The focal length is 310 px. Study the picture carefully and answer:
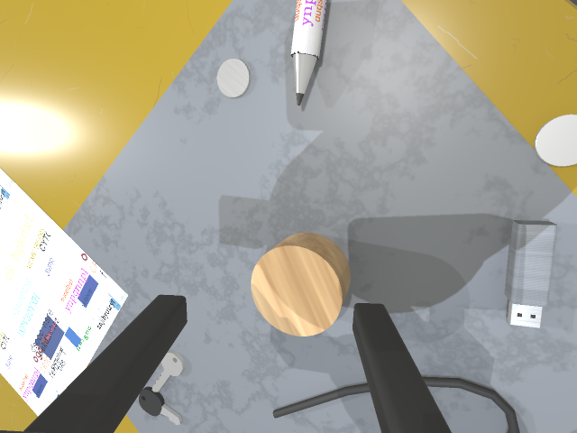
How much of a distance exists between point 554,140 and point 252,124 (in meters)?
0.147

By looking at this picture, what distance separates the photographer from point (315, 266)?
15.5cm

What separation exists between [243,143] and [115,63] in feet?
0.356

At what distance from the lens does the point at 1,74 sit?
0.805 ft

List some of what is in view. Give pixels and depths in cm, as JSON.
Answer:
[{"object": "coin", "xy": [233, 78], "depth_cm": 17.9}, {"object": "key", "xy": [170, 368], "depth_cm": 23.8}, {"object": "cylinder", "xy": [301, 284], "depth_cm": 15.9}, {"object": "plug", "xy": [529, 271], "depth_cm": 14.1}]

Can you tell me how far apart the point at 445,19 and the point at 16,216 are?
0.349 metres

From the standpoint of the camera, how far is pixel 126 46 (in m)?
0.202

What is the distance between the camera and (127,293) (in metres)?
0.243

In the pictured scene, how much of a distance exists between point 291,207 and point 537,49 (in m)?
0.135

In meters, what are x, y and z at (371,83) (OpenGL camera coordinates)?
(0.042, 0.068, -0.157)

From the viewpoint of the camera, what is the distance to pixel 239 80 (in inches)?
7.01

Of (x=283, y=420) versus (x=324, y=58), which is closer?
(x=324, y=58)

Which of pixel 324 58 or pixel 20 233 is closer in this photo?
pixel 324 58

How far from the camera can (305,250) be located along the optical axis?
0.155 m

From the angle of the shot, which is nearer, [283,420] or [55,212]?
[283,420]

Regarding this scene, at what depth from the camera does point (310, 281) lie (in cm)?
15.7

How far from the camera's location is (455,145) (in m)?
0.150

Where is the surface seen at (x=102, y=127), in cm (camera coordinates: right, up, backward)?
(-13.3, 6.4, -22.1)
